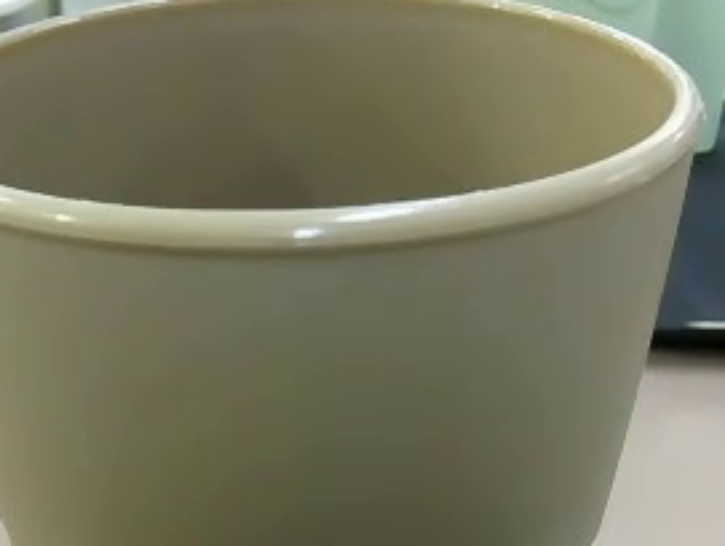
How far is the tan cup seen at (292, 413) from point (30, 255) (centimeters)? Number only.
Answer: 2.2
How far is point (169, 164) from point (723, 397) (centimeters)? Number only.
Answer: 27.8
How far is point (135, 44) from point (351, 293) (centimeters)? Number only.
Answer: 7.1
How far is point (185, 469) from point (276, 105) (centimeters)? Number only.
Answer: 7.2
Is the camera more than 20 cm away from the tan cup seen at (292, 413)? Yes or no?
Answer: no
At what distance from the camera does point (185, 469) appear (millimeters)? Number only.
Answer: 73
